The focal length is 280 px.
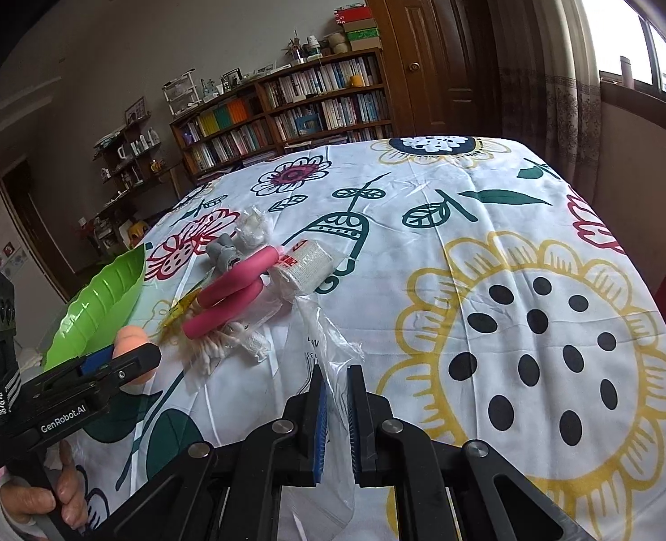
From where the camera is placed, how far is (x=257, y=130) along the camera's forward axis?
5.846ft

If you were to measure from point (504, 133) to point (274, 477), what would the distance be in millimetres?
2067

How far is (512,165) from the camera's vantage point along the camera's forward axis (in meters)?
0.323

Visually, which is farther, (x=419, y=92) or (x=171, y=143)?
(x=171, y=143)

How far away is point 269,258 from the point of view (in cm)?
19.7

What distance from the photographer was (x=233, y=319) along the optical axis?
20.0 centimetres

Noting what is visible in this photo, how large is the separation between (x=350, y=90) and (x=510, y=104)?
3.407 feet

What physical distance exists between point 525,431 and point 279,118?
79.97 inches

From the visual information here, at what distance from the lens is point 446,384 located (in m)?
0.138

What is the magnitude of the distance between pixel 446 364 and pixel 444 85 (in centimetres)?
204.9

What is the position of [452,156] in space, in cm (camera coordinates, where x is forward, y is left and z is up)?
(37.6, -18.3, 18.3)

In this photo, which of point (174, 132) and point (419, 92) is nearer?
point (419, 92)

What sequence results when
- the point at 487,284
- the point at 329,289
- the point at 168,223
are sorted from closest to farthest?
the point at 487,284 < the point at 329,289 < the point at 168,223

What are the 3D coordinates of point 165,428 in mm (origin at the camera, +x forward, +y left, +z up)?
(154, 128, -114)

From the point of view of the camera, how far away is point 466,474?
0.165 ft

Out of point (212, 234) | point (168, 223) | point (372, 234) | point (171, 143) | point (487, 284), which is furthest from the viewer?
point (171, 143)

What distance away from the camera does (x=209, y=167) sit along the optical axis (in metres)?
1.969

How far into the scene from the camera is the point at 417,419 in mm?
127

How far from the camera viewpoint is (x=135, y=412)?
16.9 centimetres

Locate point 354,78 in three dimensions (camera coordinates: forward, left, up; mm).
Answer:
(1428, -125, 1222)

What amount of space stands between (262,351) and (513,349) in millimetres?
167

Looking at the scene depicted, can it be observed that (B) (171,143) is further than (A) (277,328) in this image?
Yes

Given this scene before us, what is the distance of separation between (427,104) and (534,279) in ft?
6.317
